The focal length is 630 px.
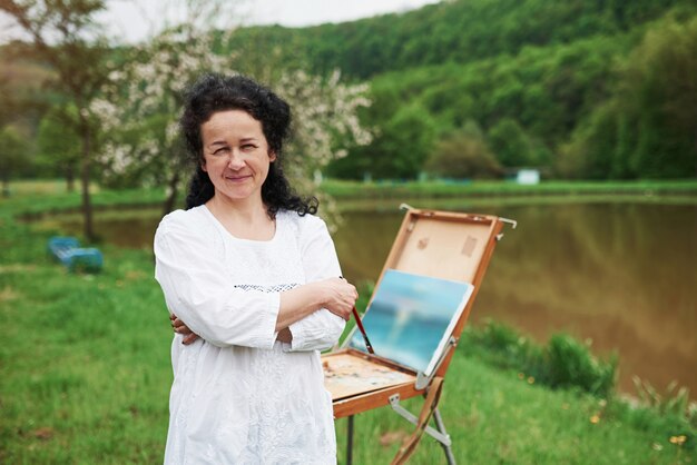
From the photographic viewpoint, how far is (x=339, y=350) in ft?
9.77

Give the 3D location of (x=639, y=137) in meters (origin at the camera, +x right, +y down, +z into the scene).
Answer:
(24.32, -7.95, 52.34)

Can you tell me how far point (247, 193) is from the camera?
1866 mm

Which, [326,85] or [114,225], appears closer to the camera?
[326,85]

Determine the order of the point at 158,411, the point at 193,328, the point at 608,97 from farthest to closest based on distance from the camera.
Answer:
the point at 608,97
the point at 158,411
the point at 193,328

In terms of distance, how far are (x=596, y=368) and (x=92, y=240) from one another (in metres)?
13.0

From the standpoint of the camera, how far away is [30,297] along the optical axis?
744cm

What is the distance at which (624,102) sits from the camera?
55625 millimetres

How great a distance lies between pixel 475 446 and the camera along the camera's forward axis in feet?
11.8

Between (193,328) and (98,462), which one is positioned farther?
(98,462)

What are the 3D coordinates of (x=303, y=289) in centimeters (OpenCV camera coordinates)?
(-13, 16, 180)

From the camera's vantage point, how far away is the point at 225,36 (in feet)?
42.1

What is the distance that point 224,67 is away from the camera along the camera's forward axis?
12469 millimetres

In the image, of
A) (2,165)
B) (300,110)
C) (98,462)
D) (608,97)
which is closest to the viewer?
(98,462)

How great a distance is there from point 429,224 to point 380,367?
0.77m

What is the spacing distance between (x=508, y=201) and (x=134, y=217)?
64.3 ft

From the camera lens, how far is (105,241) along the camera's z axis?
1592cm

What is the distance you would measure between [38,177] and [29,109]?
4114 cm

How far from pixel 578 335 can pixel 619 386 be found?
2025 millimetres

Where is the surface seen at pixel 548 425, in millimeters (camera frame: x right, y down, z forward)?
(1313, 1269, 4117)

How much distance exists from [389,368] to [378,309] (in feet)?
1.17

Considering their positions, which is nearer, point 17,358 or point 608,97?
point 17,358

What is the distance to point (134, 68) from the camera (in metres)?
13.3
